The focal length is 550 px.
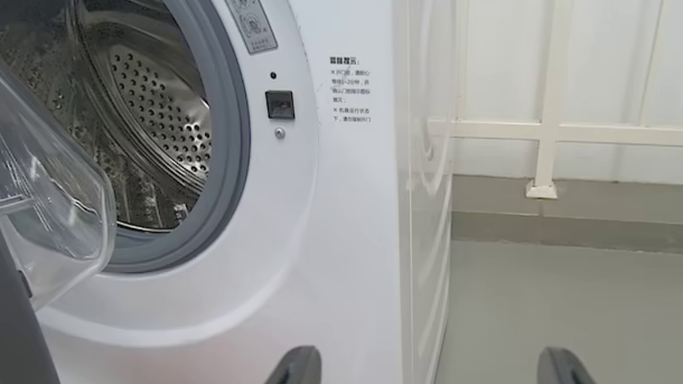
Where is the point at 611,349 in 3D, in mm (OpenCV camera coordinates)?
(424, 246, 808)

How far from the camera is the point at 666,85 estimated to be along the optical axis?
1137mm

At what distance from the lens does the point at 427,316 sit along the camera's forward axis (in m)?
0.611

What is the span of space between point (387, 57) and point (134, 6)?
1.678ft

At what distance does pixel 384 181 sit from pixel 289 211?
3.77 inches

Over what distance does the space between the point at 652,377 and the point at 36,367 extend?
2.565 feet

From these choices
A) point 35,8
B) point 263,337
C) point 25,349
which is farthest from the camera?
point 35,8

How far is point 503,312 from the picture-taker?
0.911m

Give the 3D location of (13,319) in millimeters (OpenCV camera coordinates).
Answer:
(-144, 57, 253)

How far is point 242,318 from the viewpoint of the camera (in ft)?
1.708

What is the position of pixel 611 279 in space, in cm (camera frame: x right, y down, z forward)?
(51.8, 16.5, 100.5)

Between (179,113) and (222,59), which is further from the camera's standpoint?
(179,113)

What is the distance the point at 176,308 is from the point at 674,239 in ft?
3.367

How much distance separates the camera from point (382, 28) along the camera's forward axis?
1.276 ft

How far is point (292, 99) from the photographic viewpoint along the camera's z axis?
442 mm

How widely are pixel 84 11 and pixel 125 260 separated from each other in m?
0.391

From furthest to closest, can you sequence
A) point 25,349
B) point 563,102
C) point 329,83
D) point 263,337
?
point 563,102 > point 263,337 > point 329,83 > point 25,349

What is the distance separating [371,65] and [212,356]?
32.8cm

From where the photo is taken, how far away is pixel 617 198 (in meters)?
1.226

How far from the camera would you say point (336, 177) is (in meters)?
0.438

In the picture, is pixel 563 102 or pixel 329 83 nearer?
pixel 329 83

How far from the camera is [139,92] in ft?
2.707
